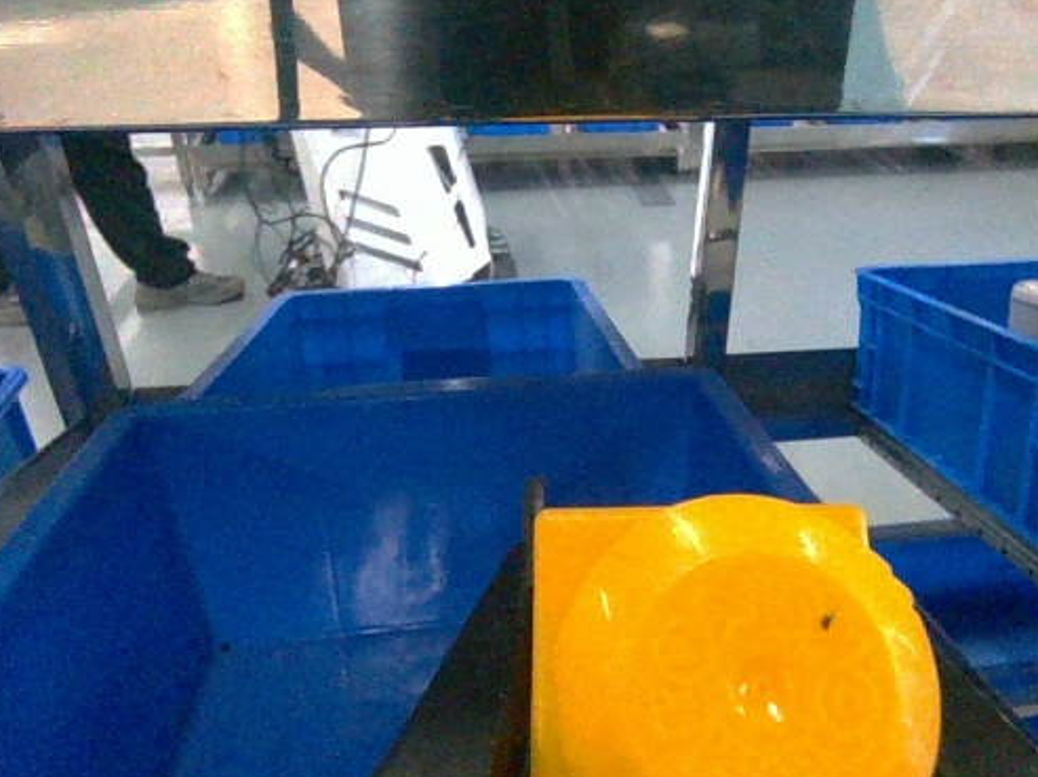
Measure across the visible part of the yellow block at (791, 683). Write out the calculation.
True size ≈ 3.1 cm
Opposite edges: (531, 683), (937, 683)
Apparent size = 937 - 531 = 406 px
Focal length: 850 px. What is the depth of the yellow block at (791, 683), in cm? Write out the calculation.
Distance = focal length * true size / apparent size = 850 * 3.1 / 406 = 6.5 cm
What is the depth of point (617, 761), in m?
0.060
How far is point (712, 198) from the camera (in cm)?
82.7
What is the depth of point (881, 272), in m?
0.944
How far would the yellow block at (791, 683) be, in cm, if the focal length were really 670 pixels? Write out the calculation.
Distance = focal length * true size / apparent size = 670 * 3.1 / 406 = 5.1 cm
